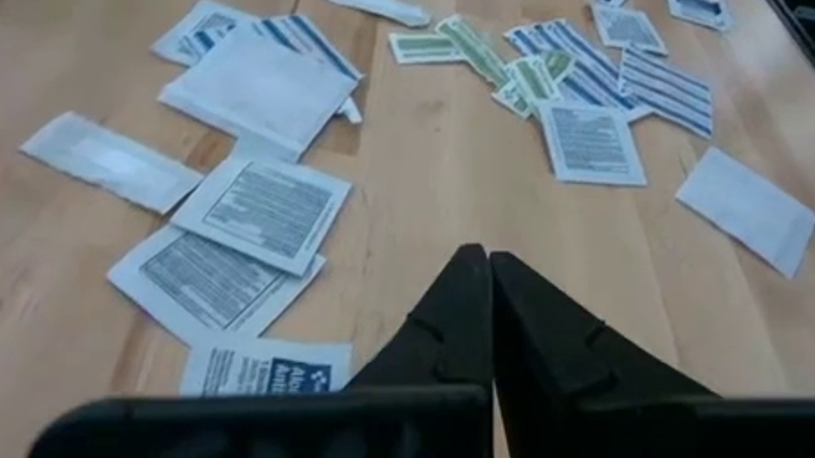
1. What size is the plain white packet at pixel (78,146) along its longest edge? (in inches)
Based on the photo, the length of the plain white packet at pixel (78,146) is estimated at 2.4 in.
